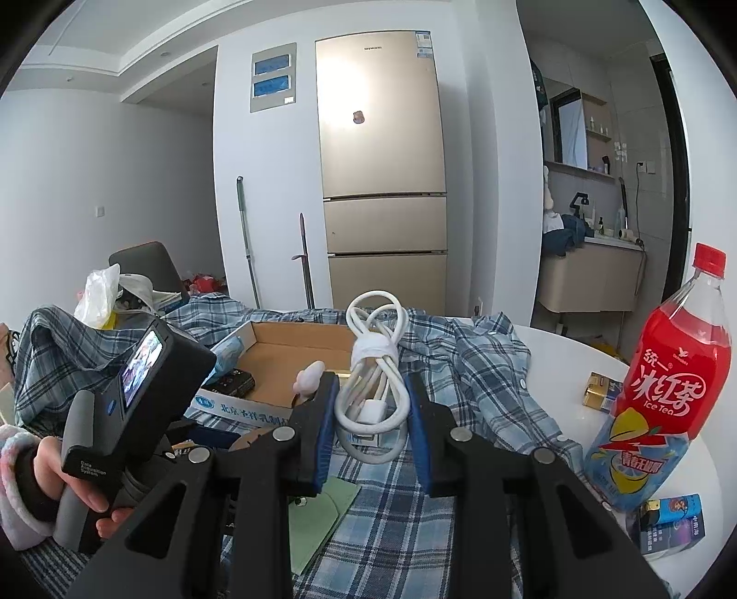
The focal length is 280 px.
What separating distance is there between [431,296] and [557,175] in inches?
47.65

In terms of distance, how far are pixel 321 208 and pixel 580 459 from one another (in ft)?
5.623

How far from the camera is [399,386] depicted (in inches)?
4.03

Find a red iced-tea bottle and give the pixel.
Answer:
(663, 387)

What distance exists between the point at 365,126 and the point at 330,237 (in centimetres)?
51.3

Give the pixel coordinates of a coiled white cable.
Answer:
[373, 364]

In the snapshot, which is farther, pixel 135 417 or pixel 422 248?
pixel 422 248

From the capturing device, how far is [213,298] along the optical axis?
56.7cm

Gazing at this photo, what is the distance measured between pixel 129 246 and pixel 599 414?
3206mm

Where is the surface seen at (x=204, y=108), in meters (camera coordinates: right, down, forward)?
(-2.052, -2.490, 2.446)

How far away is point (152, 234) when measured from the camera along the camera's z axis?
2264 millimetres

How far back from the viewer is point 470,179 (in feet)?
4.961

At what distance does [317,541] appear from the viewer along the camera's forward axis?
14.9 cm

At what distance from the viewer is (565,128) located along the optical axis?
1648mm

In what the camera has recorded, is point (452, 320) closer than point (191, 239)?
Yes

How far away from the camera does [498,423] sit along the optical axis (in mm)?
214

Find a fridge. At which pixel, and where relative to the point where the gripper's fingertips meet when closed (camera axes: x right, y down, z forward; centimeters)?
[383,171], offset (6.1, -59.9, 94.4)

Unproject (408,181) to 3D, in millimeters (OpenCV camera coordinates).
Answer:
(166, -518, 1078)

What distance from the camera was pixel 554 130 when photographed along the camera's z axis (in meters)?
1.764

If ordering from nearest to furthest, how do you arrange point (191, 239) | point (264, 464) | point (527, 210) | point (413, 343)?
point (264, 464), point (413, 343), point (527, 210), point (191, 239)
